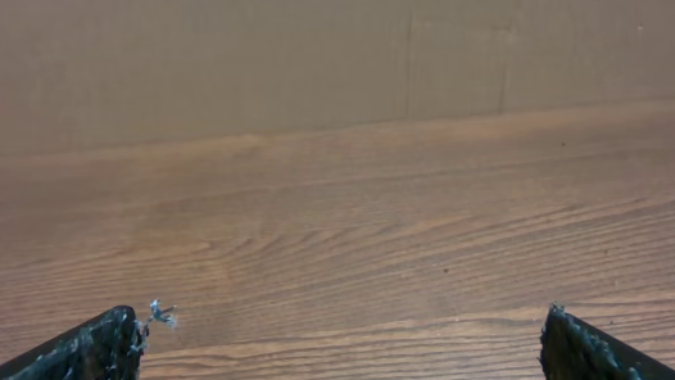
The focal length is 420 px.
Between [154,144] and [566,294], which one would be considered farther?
[154,144]

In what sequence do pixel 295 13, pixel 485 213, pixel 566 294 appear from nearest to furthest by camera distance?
pixel 566 294 → pixel 485 213 → pixel 295 13

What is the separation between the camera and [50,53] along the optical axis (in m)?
0.54

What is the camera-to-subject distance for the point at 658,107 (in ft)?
2.00

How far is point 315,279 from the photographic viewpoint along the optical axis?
0.35m

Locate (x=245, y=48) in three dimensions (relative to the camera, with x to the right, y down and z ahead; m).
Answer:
(-0.122, -0.189, 0.555)

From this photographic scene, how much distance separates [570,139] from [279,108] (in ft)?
1.31

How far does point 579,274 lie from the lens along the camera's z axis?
33.3cm

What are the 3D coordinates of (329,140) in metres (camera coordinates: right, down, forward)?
(-0.011, -0.069, 0.580)

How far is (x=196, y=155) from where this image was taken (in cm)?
56.5

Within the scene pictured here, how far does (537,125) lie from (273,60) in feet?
1.24

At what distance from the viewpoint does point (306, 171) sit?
1.663ft

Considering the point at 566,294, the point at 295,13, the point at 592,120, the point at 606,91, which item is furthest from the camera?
the point at 606,91

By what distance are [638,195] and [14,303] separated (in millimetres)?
586

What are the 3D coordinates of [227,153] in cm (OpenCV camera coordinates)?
(-14.7, -4.9, 56.3)

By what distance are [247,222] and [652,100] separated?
25.29 inches

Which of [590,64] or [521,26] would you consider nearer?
[521,26]

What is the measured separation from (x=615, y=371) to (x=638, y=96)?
73.7 cm

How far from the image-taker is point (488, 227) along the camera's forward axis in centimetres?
39.1

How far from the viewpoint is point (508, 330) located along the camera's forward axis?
0.957ft

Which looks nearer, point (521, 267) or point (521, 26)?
point (521, 267)

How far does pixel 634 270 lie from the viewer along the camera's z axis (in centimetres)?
33.1

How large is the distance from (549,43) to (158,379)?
624 mm
